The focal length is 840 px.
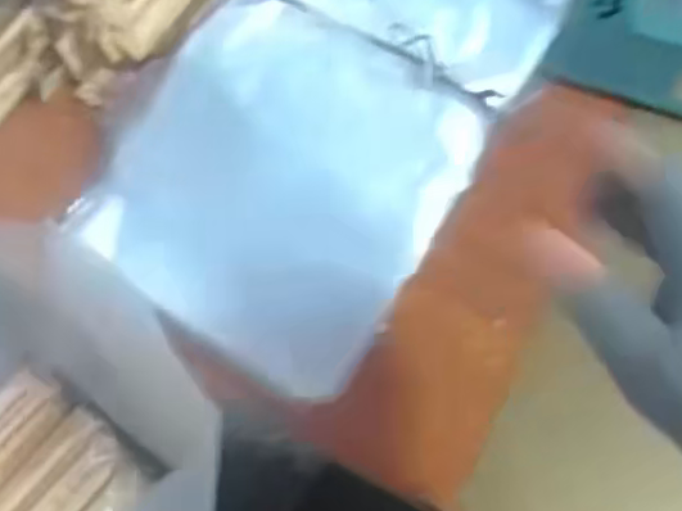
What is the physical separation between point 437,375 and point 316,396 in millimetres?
72

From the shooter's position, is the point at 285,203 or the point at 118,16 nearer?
the point at 285,203

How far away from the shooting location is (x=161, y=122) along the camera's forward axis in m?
0.516

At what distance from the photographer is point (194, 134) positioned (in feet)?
1.672

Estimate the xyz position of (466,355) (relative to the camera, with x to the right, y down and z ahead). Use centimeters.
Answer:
(7.5, 6.0, 51.2)

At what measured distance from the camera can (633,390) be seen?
0.332 m

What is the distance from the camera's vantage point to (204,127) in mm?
510

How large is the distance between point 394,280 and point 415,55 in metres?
0.144

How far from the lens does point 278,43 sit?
21.07 inches

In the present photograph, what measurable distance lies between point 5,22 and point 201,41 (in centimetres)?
12.3

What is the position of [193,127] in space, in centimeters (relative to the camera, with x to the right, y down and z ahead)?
(-9.0, -7.8, 51.1)

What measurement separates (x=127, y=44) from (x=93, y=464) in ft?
0.907

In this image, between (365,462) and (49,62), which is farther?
(49,62)

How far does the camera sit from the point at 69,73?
563 millimetres

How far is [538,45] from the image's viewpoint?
1.872 feet

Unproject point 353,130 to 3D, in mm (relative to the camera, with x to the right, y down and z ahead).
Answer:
(8, -76, 517)

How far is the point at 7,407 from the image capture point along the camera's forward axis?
0.519 meters

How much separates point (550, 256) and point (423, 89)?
0.707ft

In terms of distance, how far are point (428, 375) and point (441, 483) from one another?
0.202 ft

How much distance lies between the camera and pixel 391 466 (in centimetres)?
47.4

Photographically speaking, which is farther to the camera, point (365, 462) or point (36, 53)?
point (36, 53)
